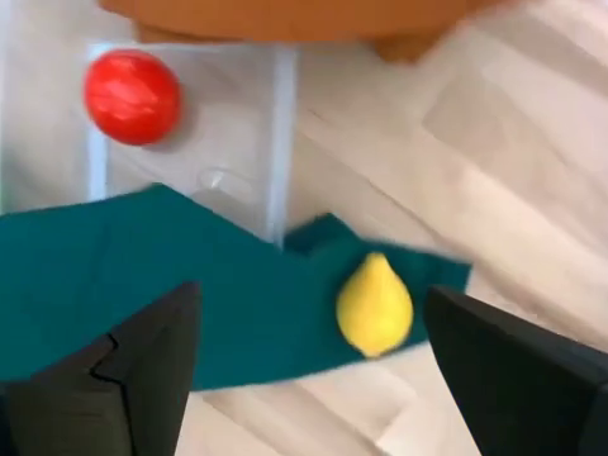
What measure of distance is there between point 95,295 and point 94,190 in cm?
10.1

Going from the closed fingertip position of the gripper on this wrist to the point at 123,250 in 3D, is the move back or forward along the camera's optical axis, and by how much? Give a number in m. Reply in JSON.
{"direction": "forward", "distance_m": 0.088}

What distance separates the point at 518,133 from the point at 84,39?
0.29 meters

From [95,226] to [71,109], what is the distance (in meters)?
0.12

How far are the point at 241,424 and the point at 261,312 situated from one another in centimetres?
11.1

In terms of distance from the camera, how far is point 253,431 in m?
0.28

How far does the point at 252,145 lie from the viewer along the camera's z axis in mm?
269

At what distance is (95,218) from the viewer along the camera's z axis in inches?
7.82

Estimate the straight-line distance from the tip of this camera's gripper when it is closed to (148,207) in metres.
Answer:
0.13

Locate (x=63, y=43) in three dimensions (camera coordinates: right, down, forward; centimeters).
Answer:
(-16.2, -12.4, 26.4)

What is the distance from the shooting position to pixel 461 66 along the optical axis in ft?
0.87

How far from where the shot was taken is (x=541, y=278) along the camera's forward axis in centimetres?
27.6

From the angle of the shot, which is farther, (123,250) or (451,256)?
(451,256)

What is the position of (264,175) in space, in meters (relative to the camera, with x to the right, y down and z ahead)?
(-0.027, -0.035, 0.270)

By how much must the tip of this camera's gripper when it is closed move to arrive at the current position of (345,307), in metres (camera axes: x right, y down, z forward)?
(0.022, 0.028, 0.137)

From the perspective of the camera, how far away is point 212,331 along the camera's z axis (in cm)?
22.4

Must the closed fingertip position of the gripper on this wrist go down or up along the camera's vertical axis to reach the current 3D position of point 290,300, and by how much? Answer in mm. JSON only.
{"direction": "down", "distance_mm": 21}

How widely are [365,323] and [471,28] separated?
0.640 ft

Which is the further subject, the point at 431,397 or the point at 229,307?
the point at 431,397

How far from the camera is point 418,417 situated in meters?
0.28

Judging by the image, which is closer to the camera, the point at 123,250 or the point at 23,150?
the point at 123,250

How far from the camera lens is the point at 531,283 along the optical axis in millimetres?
276

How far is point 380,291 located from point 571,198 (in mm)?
142

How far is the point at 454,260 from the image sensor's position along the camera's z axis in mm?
272

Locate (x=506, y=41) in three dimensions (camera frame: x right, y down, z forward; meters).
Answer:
(0.126, -0.117, 0.266)
